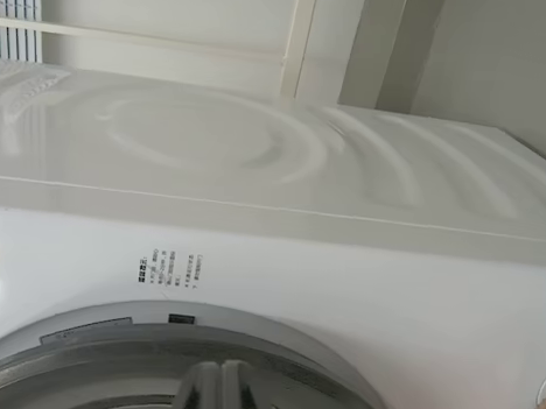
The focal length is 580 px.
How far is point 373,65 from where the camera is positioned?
1185 mm

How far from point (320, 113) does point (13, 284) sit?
0.456 metres

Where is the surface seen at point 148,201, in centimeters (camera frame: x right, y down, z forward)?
(-9.5, -0.2, 43.1)

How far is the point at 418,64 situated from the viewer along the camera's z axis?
3.783 ft

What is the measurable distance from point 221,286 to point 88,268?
0.322ft

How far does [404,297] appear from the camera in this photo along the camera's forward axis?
448 mm

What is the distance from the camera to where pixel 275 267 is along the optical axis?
422 millimetres

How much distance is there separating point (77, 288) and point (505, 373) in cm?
36.0

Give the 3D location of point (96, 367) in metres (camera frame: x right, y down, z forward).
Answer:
(-0.128, 0.117, 0.392)

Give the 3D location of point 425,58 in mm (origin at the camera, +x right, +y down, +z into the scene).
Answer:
(274, -263, 1152)

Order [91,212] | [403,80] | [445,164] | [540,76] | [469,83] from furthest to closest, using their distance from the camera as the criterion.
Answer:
[403,80]
[469,83]
[540,76]
[445,164]
[91,212]

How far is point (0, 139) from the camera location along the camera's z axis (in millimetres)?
479

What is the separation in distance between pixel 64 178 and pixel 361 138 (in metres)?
0.357

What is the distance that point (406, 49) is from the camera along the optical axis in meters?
1.141

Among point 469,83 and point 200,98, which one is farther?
point 469,83

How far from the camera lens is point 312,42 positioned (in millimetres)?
1265

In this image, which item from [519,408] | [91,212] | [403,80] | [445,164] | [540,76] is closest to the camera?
[91,212]

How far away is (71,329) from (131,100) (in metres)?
0.314

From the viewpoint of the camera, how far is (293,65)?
1218 millimetres

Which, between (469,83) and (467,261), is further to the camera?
(469,83)

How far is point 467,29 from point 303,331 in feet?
2.409

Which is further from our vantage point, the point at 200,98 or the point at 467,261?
the point at 200,98

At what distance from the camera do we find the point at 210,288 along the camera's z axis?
0.421 metres
